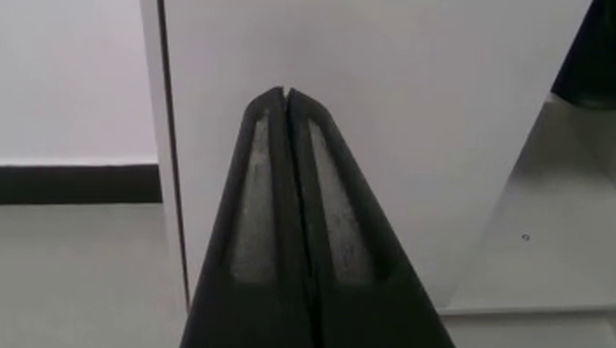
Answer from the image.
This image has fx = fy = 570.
- lens-to-point (88, 224) distance: 70.0 centimetres
- d_depth(point (557, 165), point (517, 0)): 36.9 centimetres
- 3D dist point (157, 219) to point (557, 165): 47.3 centimetres
- point (562, 317) depth from viewpoint: 67.2 centimetres
